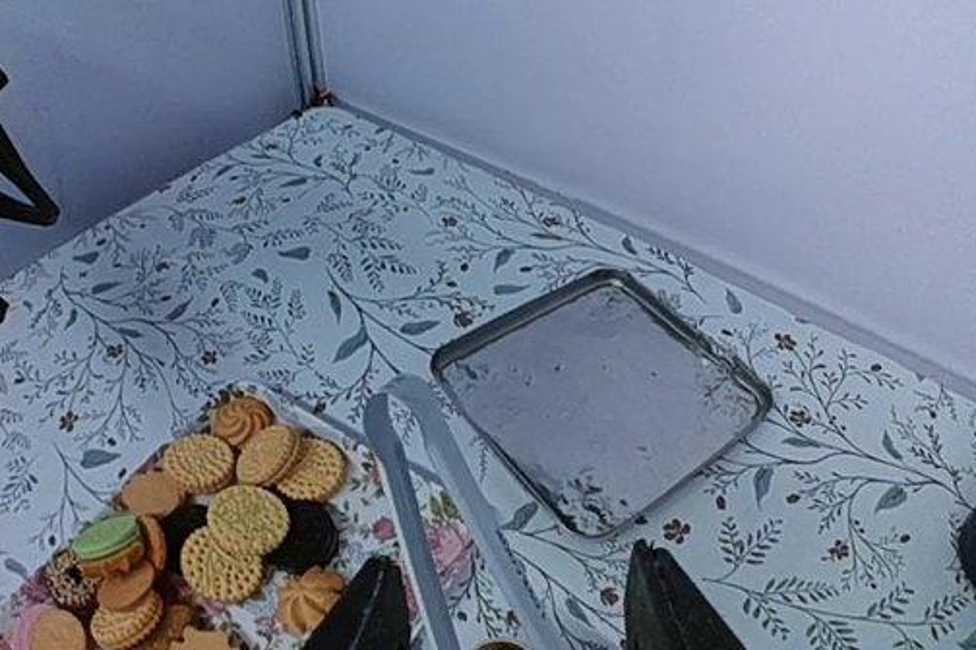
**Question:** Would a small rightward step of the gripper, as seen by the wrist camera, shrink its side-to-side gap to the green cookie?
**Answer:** No

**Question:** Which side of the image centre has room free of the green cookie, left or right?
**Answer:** Right

